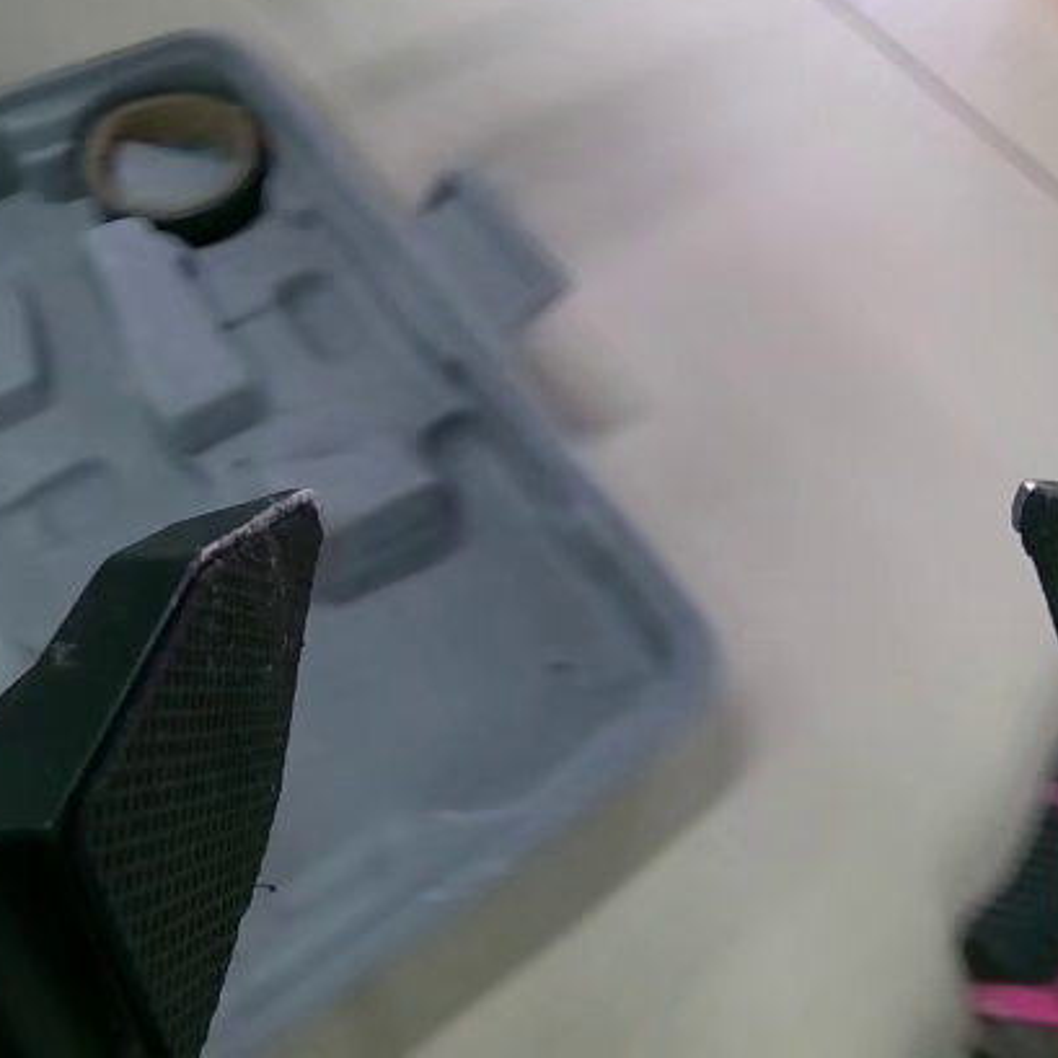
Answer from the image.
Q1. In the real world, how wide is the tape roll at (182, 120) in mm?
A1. 40 mm

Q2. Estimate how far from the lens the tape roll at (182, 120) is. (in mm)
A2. 244 mm

